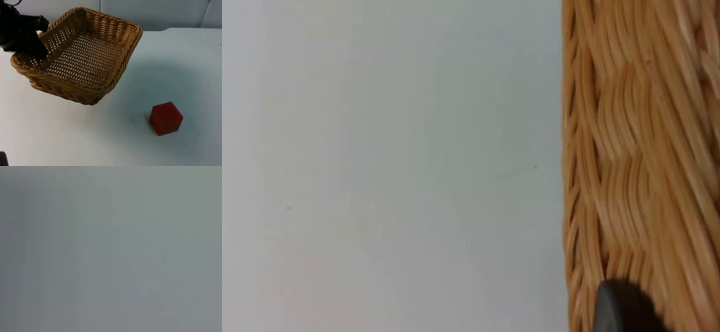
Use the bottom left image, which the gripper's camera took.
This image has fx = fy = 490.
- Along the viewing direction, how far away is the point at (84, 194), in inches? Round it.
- about 21 in
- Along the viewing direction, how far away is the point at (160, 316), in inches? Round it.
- about 17 in
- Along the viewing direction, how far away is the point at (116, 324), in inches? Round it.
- about 17 in
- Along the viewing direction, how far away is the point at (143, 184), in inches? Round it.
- about 21 in
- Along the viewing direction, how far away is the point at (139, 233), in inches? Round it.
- about 20 in
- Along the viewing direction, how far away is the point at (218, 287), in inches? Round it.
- about 18 in
